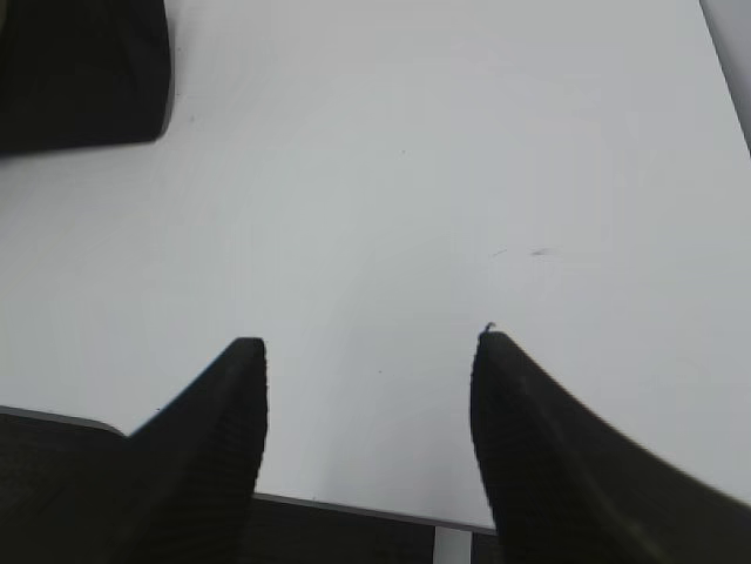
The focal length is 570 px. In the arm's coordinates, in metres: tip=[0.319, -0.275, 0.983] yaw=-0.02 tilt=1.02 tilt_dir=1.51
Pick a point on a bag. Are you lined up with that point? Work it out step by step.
Bag: pixel (83, 71)
Spot straight below the gripper: (342, 539)
Error right in the image: about -0.173 m
Error up in the image: about 0.271 m
Image right, in the arm's axes = (cos(yaw), sin(yaw)) = (cos(-0.02), sin(-0.02)) = (1.000, -0.020)
Image up, in the arm's axes = (-sin(yaw), cos(yaw)) = (0.020, 1.000)
Move = error right * image right + error up * image up = -0.173 * (1.000, -0.020) + 0.271 * (0.020, 1.000) = (-0.168, 0.274) m
Target = tip + move = (0.319, -0.275) + (-0.168, 0.274) = (0.151, -0.001) m
Distance to move = sqrt((-0.168)^2 + 0.274^2) = 0.321 m
Lined up (within 0.02 m)? 0.321 >= 0.02, so no
